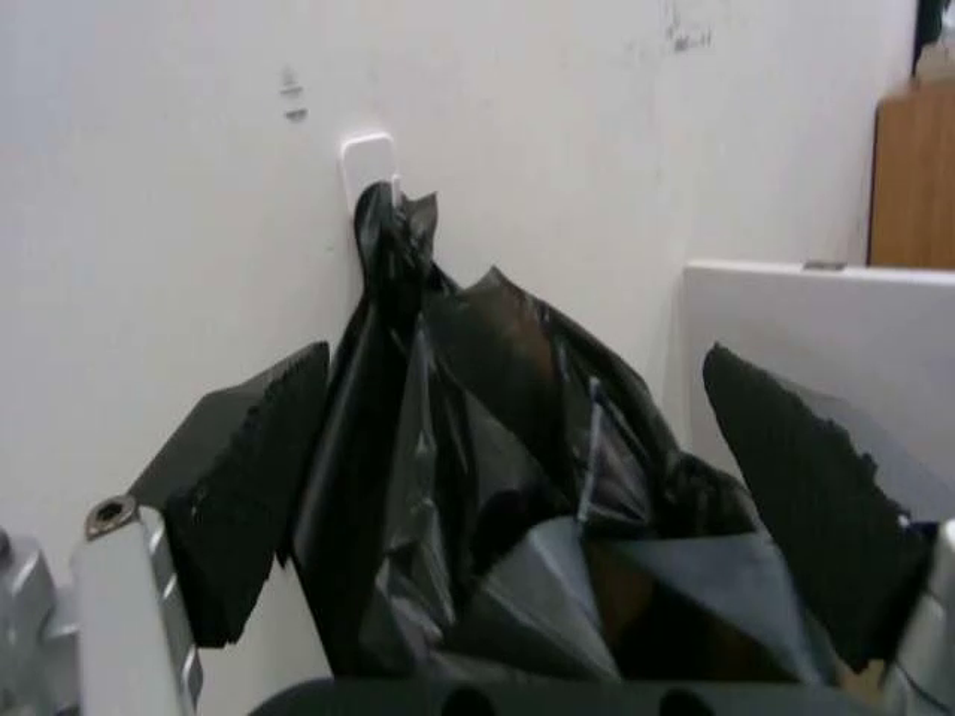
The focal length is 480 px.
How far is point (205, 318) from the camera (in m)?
0.337
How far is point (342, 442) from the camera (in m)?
0.381
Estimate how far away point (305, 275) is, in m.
0.380
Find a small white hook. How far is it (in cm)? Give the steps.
Pixel: (367, 154)
Edges: (342, 176), (398, 164)
Apparent span = √((398 - 342)² + (176 - 164)²) = 57 px
Real span ≈ 5.0 cm
Distance from the camera = focal length × real span / apparent span = 480 × 5.0 / 57 = 42.1 cm
